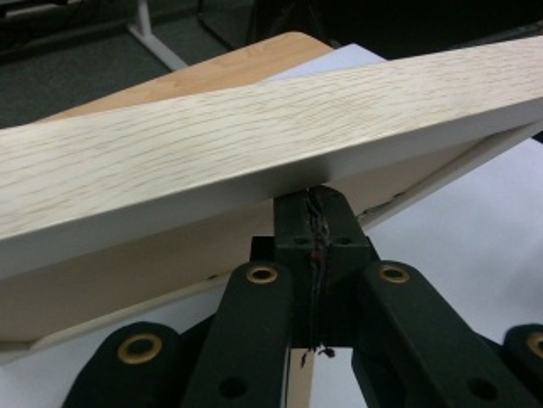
<question>At what distance from the camera does pixel (470, 213) appear? A rough figure will do. Say it as you would aloud.</question>
<answer>thirty-two centimetres</answer>
<question>Estimate the camera's range to pixel (41, 72). A rough figure will do. Say it as you would aloud.</question>
<answer>one hundred forty-one centimetres</answer>
<question>hey which is further back, pixel (282, 252) or pixel (128, 31)</question>
<answer>pixel (128, 31)</answer>
<question>In this image, which is closer: pixel (72, 366) or pixel (233, 104)?</question>
<answer>pixel (233, 104)</answer>
<question>How far is pixel (314, 158) from where the picture was taken? A rough figure will do. Say it as you would aloud.</question>
<answer>nine centimetres</answer>
<question>Give an estimate of the distance between pixel (282, 252) and pixel (470, 213). A rough figure will do. Say it as you would aloud.</question>
<answer>thirty centimetres</answer>
